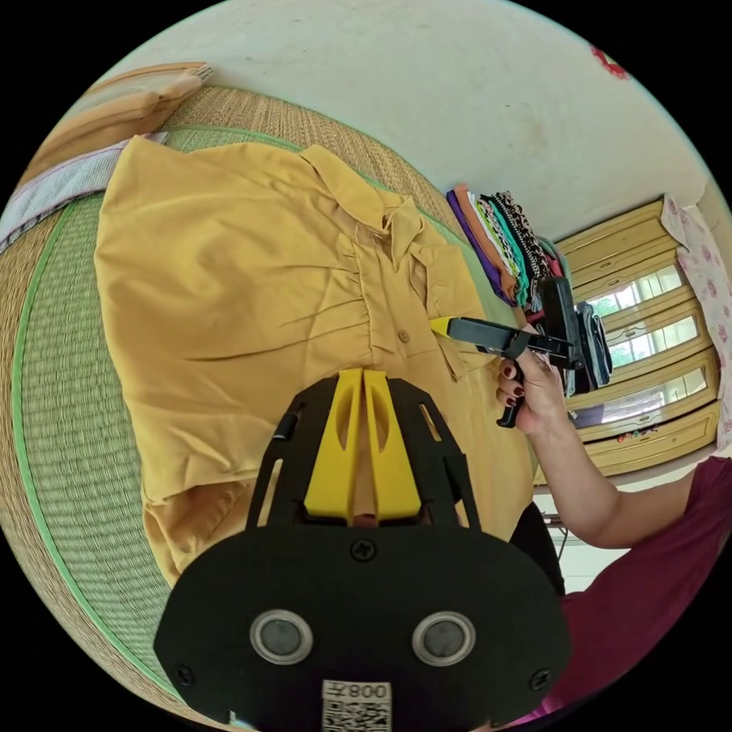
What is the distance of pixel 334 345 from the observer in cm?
19.6

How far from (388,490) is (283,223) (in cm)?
23.0

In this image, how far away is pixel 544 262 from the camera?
60.8 centimetres

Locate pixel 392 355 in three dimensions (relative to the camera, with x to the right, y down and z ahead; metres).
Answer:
(0.026, -0.010, 0.225)

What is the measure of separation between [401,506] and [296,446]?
0.140ft

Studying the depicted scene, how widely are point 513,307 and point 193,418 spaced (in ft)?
4.007

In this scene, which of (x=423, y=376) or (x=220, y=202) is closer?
(x=220, y=202)

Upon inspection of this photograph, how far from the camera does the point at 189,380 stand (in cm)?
11.6

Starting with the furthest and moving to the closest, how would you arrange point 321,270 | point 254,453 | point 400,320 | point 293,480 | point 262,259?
point 400,320 > point 321,270 > point 262,259 > point 254,453 > point 293,480

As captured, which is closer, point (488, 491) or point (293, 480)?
point (293, 480)

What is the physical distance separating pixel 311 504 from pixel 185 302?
0.494ft

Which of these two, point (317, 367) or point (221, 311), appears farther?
point (317, 367)

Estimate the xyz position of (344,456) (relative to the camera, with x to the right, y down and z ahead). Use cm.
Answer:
(-0.7, 3.2, 7.5)

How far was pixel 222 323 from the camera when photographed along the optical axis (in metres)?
0.141

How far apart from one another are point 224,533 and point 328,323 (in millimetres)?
181

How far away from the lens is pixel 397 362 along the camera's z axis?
9.02 inches

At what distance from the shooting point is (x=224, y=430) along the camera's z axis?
4.79 inches

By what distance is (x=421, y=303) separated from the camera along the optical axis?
12.51 inches

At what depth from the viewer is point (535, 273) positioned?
625 mm

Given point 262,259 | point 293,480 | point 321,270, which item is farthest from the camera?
point 321,270

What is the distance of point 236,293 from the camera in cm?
15.1

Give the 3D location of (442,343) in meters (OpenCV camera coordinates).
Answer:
(0.115, -0.034, 0.328)

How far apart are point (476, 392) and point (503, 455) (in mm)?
162
